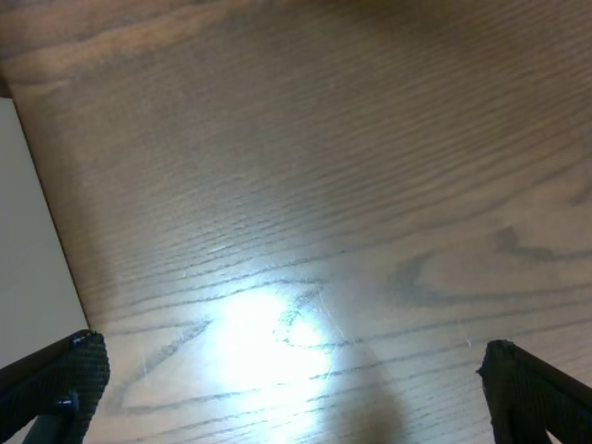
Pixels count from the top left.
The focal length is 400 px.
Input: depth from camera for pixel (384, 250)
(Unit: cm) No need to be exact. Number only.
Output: 27
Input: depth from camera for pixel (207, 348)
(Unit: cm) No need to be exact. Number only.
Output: 29
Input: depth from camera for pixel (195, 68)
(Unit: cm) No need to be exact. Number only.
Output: 25
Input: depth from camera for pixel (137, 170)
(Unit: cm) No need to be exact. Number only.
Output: 26
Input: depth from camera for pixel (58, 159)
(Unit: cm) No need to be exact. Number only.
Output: 26
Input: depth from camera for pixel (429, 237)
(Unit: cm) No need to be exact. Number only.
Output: 27
